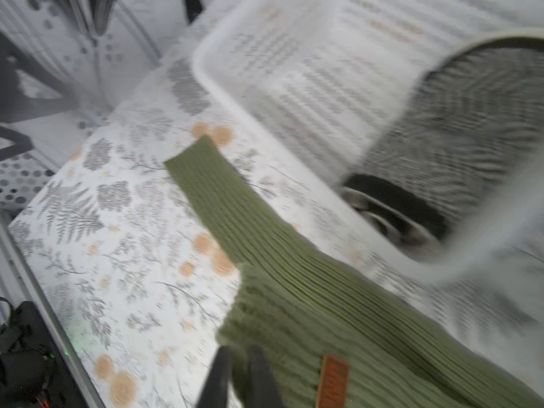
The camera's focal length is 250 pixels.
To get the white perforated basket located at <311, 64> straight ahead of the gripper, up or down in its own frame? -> Move up.
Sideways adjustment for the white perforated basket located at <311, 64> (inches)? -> Best guess: 4.3 in to the right.
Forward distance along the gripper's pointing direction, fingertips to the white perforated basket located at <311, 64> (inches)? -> The white perforated basket located at <311, 64>: 14.9 in.
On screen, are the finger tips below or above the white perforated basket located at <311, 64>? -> The finger tips appear below the white perforated basket located at <311, 64> in the 2D image.
